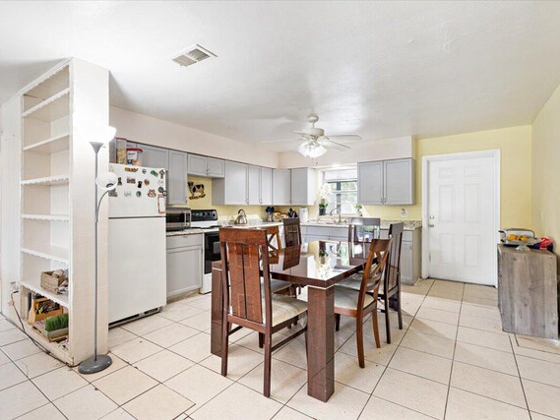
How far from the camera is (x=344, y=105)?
3346mm

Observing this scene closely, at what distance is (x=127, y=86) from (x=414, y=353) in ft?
11.9

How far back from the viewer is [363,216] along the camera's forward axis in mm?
5506

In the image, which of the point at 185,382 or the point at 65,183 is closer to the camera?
the point at 185,382

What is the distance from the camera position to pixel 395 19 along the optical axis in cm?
182

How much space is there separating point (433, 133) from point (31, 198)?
17.6ft

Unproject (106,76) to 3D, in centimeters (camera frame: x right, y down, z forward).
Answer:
(-148, -114, 243)

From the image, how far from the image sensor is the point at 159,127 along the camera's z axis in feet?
12.8

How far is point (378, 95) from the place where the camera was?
10.1 feet

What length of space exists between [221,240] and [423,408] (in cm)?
166

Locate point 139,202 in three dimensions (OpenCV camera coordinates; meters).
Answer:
(-1.50, -0.08, 3.04)

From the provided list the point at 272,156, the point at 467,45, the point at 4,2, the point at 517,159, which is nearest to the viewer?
the point at 4,2

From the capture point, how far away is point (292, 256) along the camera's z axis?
2.69 m

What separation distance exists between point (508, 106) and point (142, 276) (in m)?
4.58

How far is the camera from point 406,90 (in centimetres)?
294

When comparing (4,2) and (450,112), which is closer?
(4,2)

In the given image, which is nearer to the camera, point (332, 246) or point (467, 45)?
point (467, 45)

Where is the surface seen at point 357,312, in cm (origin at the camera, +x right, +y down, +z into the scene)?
(59, 78, 222)

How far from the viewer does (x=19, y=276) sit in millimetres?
3039

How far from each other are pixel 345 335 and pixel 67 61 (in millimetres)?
3407

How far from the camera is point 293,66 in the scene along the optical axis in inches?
95.5

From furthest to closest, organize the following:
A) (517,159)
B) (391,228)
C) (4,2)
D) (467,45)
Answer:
(517,159) → (391,228) → (467,45) → (4,2)

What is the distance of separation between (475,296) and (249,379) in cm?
348
